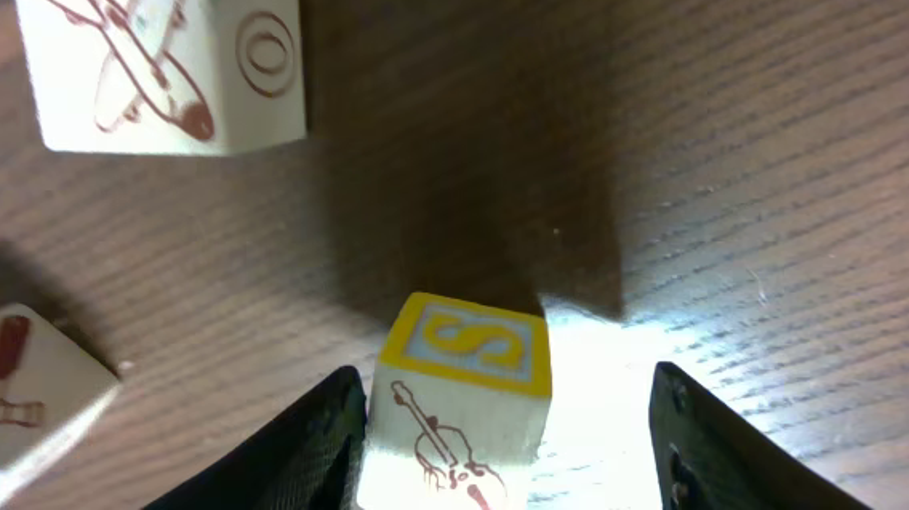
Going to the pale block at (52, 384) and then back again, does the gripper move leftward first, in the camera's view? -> yes
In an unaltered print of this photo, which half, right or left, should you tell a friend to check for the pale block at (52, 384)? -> left
